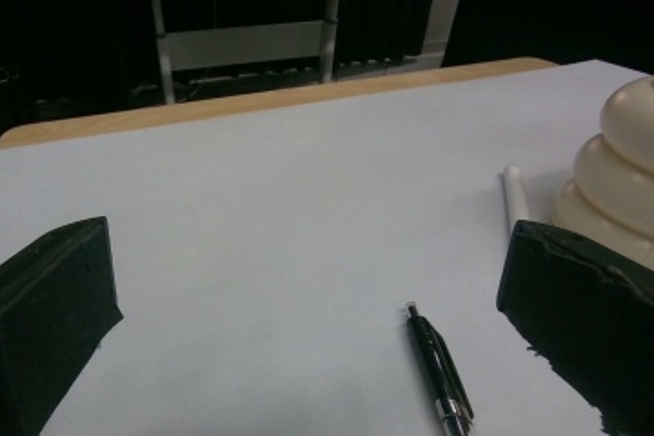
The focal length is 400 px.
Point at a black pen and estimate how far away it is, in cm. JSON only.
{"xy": [451, 404], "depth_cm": 16.6}
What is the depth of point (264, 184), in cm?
31.1
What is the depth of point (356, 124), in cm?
40.0
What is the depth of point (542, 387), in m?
0.18
